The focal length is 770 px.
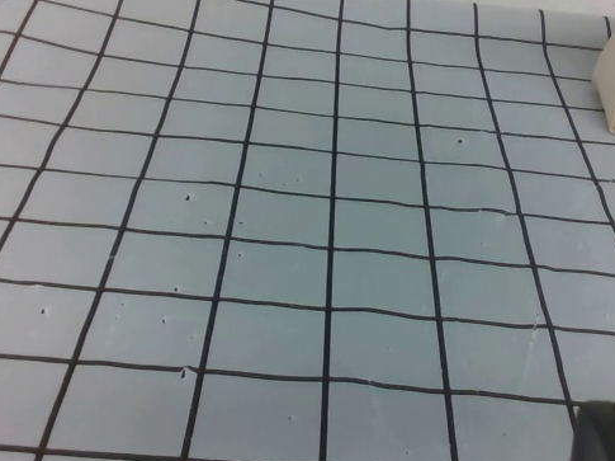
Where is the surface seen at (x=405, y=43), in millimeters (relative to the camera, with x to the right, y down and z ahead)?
(81, -153, 642)

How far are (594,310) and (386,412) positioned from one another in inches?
5.66

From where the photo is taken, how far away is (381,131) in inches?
21.30

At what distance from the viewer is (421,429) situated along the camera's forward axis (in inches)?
13.70

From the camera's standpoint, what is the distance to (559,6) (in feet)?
2.309

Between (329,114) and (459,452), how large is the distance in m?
0.285

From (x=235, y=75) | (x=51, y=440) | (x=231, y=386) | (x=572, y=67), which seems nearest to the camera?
(x=51, y=440)

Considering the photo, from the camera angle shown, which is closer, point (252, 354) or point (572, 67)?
point (252, 354)

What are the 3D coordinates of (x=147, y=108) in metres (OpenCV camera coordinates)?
(-0.109, -0.083, 0.536)

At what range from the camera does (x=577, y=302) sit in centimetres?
42.3

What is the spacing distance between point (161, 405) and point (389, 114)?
29.5cm

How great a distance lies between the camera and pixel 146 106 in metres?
0.539

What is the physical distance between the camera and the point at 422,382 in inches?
14.54

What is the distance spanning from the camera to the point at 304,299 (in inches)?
16.00

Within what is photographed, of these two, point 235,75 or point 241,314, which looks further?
point 235,75

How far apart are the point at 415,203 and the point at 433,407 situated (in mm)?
158

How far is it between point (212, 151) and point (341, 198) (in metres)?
0.093

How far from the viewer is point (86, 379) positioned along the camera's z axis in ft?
1.165

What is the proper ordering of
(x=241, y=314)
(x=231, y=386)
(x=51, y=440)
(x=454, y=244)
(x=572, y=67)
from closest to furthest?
(x=51, y=440)
(x=231, y=386)
(x=241, y=314)
(x=454, y=244)
(x=572, y=67)

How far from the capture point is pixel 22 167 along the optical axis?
473mm

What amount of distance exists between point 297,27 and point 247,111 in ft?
0.441

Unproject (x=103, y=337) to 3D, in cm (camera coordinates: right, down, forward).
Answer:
(-9.9, 5.2, 37.5)

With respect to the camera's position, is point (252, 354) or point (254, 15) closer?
point (252, 354)
